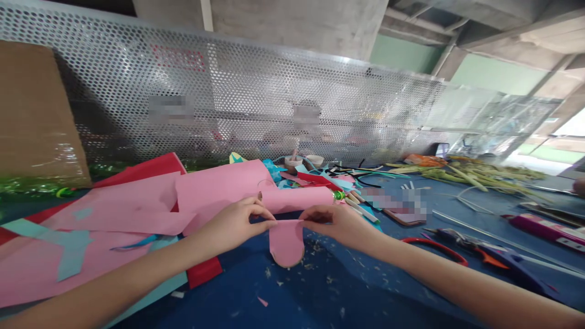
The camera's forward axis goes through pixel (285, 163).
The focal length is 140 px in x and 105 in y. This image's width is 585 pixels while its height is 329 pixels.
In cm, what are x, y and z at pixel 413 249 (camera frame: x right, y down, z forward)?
(15.5, 13.7, 17.4)

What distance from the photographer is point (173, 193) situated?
0.348m

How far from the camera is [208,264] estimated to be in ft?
0.707

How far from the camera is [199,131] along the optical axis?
63.9cm

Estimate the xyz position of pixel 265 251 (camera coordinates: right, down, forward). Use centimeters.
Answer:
(-3.2, 19.2, 23.9)

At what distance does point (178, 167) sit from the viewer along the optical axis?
1.337ft

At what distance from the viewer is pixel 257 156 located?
0.642 metres

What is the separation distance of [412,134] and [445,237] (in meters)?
0.637

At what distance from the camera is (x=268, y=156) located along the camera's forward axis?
64.7 centimetres

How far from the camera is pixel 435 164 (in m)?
0.752

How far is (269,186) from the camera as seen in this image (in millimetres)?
412

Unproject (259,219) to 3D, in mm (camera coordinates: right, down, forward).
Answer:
(-45, 130, 258)

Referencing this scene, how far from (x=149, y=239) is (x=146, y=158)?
0.559 meters

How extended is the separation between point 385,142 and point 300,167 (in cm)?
49.9

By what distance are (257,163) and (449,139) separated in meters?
1.199

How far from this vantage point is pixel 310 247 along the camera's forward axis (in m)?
0.255
